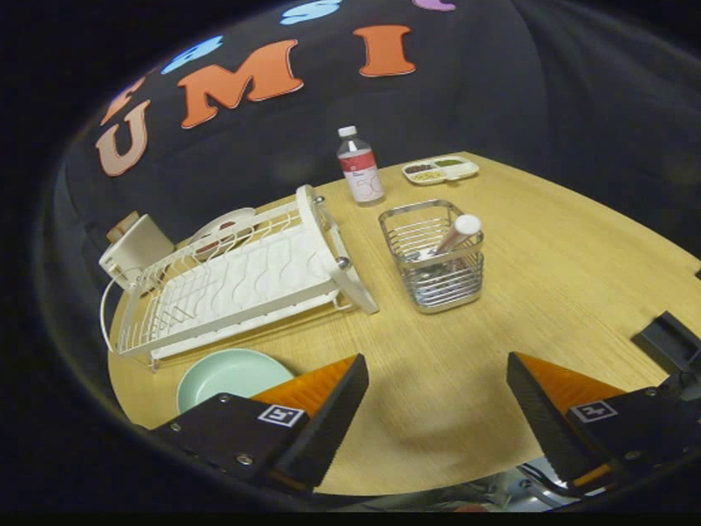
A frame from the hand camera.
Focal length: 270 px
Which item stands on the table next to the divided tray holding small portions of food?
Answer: A clear bottle with a white cap and a red and white label stands next to the divided tray.
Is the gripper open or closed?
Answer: The gripper is open.
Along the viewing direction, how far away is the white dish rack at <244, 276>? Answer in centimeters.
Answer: around 41.6 cm
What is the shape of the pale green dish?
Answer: The pale green dish is round.
